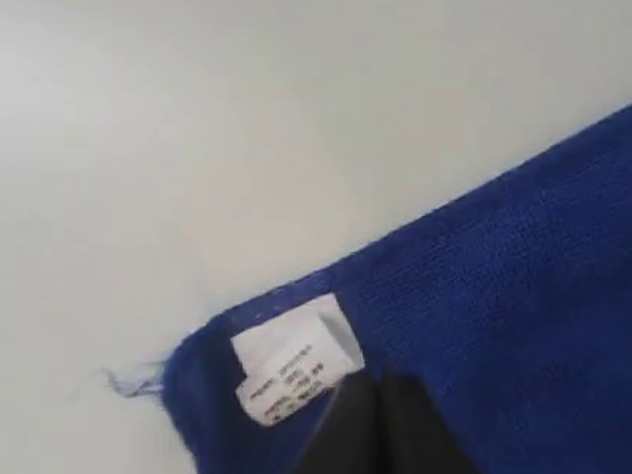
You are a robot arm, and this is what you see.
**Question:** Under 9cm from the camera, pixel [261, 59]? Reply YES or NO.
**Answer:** NO

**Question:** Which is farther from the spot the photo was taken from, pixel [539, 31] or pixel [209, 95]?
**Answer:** pixel [209, 95]

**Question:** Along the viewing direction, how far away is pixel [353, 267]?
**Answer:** 16.6cm

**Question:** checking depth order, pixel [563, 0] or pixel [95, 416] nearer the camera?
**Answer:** pixel [563, 0]

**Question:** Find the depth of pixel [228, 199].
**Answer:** 17.9cm

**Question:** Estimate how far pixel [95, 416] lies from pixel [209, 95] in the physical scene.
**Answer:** 8.9cm

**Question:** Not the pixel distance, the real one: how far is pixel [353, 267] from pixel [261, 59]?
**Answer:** 5.4cm

